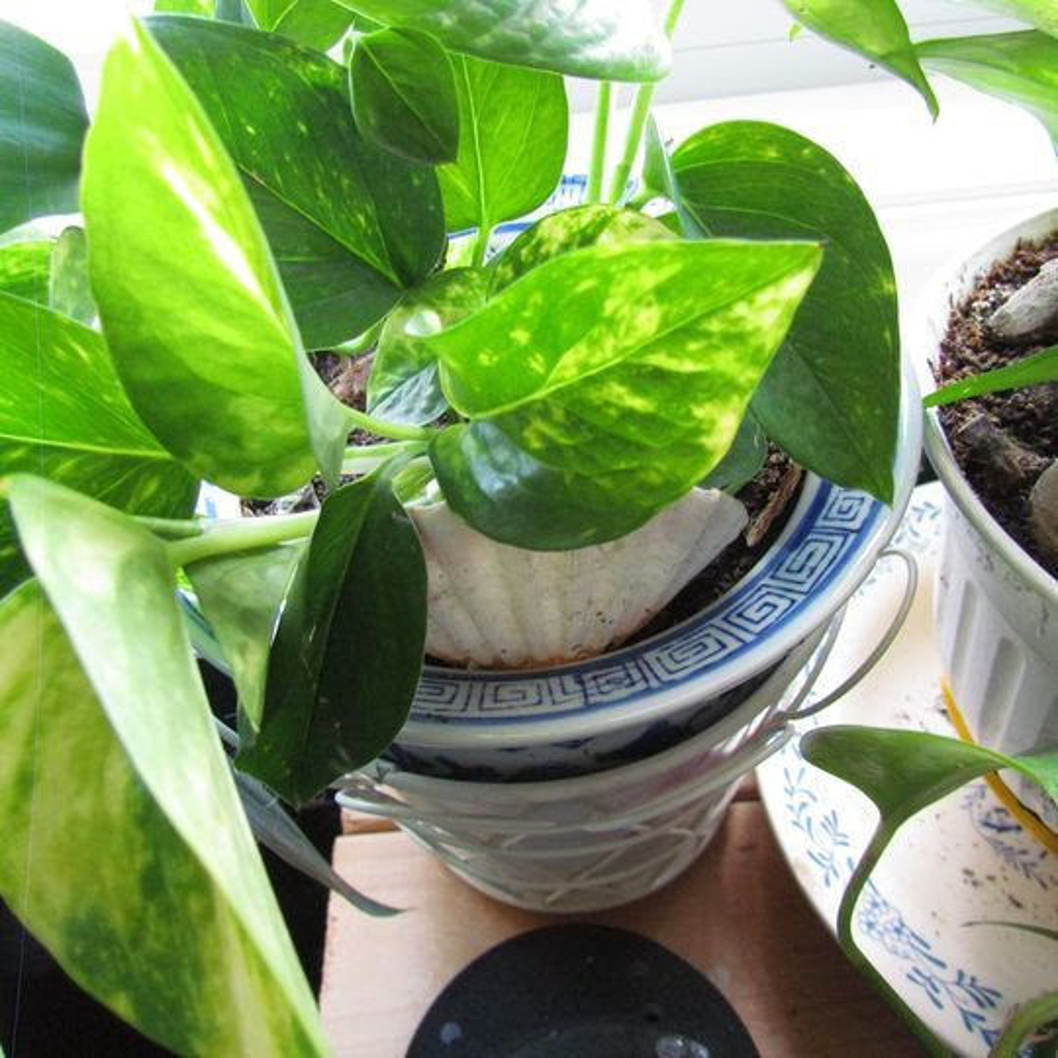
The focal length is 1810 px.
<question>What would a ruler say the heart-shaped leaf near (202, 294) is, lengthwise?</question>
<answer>0.084 m</answer>
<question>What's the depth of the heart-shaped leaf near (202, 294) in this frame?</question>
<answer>0.322 m</answer>
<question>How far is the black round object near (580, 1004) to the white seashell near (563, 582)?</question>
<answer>0.203 m</answer>
